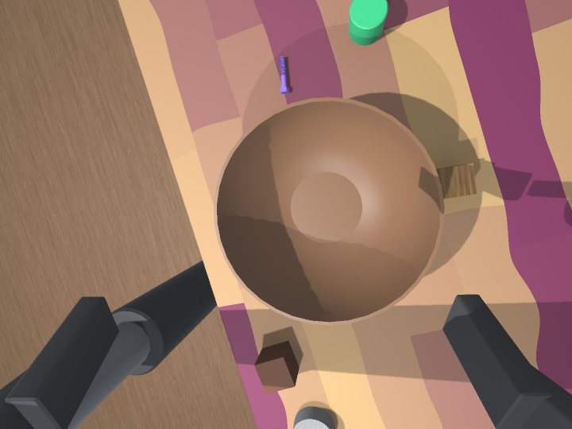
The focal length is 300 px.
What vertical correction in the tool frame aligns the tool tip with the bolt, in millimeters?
35 mm up
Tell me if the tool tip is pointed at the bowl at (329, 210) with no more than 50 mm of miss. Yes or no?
no
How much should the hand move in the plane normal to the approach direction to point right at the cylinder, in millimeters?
80 mm to the right; 85 mm up
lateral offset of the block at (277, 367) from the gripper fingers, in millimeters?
6 mm to the left
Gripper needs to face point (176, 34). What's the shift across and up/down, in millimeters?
120 mm to the left; 72 mm up
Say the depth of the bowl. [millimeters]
338 mm
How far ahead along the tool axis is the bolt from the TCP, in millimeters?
290 mm
